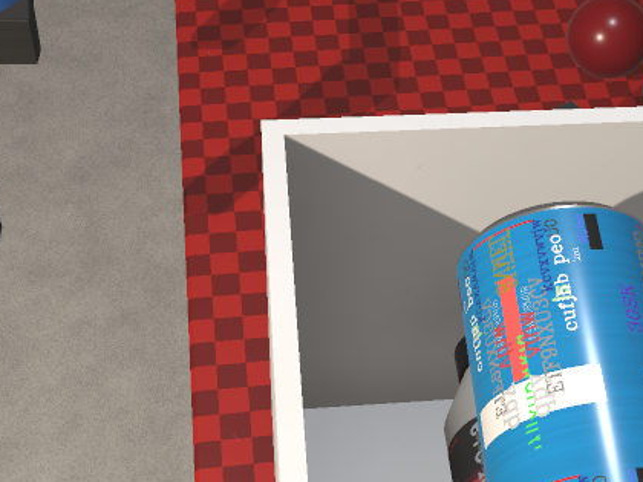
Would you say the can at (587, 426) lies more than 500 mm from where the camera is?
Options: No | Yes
No
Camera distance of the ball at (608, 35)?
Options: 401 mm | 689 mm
689 mm
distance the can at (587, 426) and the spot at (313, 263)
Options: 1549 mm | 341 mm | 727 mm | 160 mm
160 mm
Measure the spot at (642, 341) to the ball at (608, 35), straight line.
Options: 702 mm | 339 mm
339 mm
